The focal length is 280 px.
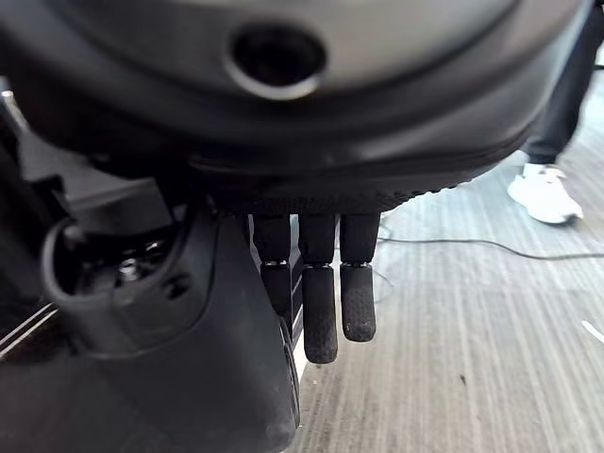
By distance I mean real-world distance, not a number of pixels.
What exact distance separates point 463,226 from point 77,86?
96.1 cm

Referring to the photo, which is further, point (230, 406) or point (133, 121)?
point (230, 406)

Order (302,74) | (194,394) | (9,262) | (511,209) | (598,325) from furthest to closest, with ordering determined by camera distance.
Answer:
(511,209) → (598,325) → (9,262) → (194,394) → (302,74)

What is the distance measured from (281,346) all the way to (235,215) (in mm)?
45

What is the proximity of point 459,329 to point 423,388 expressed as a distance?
6.25 inches

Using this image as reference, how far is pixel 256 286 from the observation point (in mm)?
81

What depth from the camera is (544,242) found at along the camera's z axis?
0.756 metres

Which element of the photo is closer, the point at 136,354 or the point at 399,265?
the point at 136,354

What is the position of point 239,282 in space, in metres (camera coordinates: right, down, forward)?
(-0.016, 0.012, 0.073)

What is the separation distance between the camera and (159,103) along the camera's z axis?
45mm

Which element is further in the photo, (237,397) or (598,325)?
(598,325)

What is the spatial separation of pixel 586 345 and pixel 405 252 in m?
0.400

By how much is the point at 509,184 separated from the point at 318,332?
3.655ft

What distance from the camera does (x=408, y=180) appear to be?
6.6 centimetres

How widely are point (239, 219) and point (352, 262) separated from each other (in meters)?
0.079

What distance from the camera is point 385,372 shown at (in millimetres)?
539

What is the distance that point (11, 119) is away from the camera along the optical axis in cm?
15.2

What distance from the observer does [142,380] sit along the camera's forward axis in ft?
0.197

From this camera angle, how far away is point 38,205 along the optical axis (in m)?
0.166

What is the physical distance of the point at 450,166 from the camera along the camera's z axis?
62 mm

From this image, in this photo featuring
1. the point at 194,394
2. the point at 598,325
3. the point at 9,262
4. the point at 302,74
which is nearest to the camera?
the point at 302,74

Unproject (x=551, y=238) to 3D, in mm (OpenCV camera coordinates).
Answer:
(669, 4, 760)

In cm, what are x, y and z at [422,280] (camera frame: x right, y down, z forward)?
(30.2, 11.0, 71.1)
